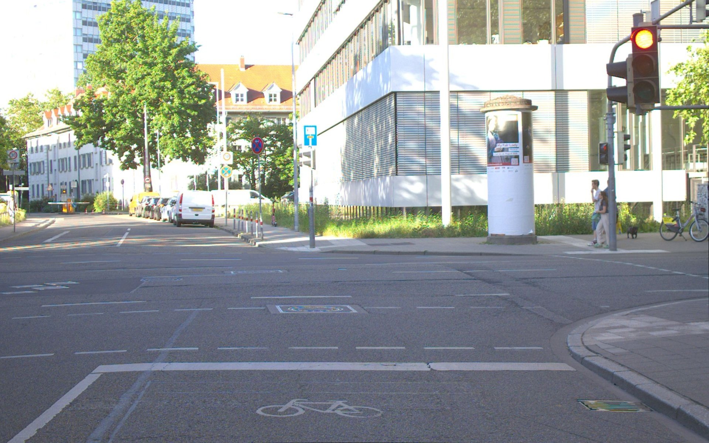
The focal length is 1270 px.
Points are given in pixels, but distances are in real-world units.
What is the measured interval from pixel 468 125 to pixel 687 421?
3877 cm

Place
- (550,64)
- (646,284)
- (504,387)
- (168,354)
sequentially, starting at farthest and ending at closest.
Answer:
1. (550,64)
2. (646,284)
3. (168,354)
4. (504,387)

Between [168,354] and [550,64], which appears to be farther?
[550,64]

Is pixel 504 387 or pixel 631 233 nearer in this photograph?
pixel 504 387

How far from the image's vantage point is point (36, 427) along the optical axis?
863 cm

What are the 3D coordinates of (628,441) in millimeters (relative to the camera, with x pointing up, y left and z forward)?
(-1466, -1817, 8311)

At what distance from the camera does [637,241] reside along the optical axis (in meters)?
36.3

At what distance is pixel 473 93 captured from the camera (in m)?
47.3

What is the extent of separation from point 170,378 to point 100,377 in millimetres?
664

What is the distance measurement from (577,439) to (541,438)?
0.23 m

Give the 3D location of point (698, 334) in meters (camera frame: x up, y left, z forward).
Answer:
(-1.23, -3.65, 13.34)

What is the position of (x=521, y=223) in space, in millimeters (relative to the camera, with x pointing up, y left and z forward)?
(-200, -4846, 36120)

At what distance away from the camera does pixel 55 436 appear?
8.25 m

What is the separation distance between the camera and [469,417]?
29.9 feet

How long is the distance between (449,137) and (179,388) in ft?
123

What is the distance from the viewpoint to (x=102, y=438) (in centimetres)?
812

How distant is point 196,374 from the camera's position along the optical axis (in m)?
10.9

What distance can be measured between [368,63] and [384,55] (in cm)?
506

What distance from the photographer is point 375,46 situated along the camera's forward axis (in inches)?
2236

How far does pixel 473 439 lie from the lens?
8.18m

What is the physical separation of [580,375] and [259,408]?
3323mm

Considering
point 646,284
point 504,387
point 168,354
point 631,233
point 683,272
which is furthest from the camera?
point 631,233

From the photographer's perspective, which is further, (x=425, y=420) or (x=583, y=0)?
(x=583, y=0)
